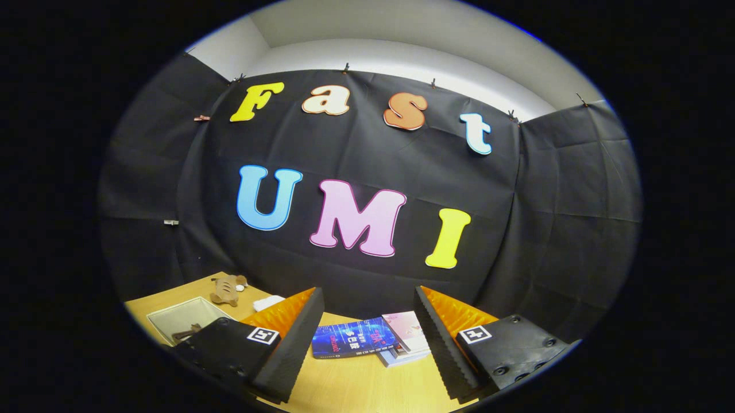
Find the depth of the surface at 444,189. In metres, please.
From the lens, the surface at 444,189 is about 0.781 metres away.

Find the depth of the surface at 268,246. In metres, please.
From the lens, the surface at 268,246 is about 0.735 metres away.

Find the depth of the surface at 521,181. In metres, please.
From the lens, the surface at 521,181 is about 0.790 metres away.

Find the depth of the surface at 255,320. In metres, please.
From the lens, the surface at 255,320 is about 0.079 metres away.

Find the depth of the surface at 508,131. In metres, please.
From the lens, the surface at 508,131 is about 0.816 metres away.

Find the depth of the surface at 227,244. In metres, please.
From the lens, the surface at 227,244 is about 0.742 metres away.

